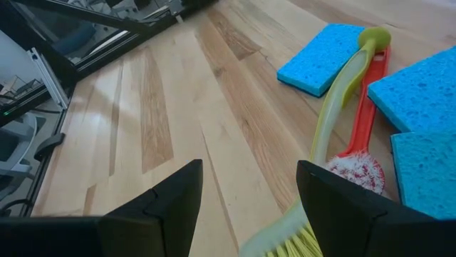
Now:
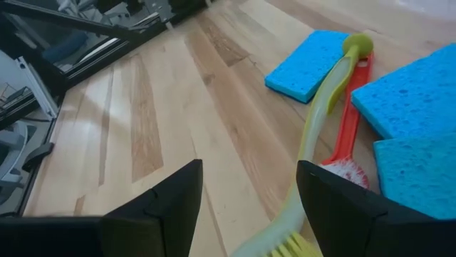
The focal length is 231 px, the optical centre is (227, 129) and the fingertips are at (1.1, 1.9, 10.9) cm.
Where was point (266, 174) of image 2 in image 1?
[278, 167]
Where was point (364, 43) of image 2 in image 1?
[381, 36]
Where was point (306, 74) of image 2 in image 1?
[319, 68]
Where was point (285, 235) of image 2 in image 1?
[298, 227]
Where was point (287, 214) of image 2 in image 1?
[298, 207]
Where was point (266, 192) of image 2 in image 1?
[277, 185]
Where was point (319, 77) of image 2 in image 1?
[333, 71]
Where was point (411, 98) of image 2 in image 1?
[430, 92]
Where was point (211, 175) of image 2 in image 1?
[222, 168]
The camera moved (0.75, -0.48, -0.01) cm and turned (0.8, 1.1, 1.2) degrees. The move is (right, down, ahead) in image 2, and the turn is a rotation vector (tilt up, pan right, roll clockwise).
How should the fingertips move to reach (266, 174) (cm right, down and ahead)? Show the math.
Same point in image 1: (278, 167)
Lens distortion: small
Without the rotation = (278, 167) rotated by (-0.8, -1.1, -1.2) degrees = (274, 169)
Disparity in x = 274 - 266 = 8 px, too small to triangulate
Depth ≈ 22.1 cm
Right of the camera = (x - centre x) · depth / focal length = (266 - 227) · 22.1 / 231 = 3.7 cm
Down from the camera = (y - centre y) · depth / focal length = (174 - 129) · 22.1 / 231 = 4.3 cm
Offset = (right, down, depth) - fingertips = (3.7, 4.3, 22.1) - (1.1, 1.9, 10.9) = (2.6, 2.4, 11.2) cm
Would the fingertips close on that exact spot? no
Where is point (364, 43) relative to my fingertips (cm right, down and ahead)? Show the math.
Same point in image 1: (381, 36)
Lens distortion: small
Without the rotation = (381, 36) rotated by (-0.8, -1.1, -1.2) degrees = (372, 38)
Disparity in x = 372 - 364 = 8 px, too small to triangulate
Depth ≈ 22.7 cm
Right of the camera ≈ 13.6 cm
Down from the camera ≈ -8.6 cm
Offset = (right, down, depth) - fingertips = (13.6, -8.6, 22.7) - (1.1, 1.9, 10.9) = (12.5, -10.5, 11.8) cm
Would the fingertips close on that exact spot? no
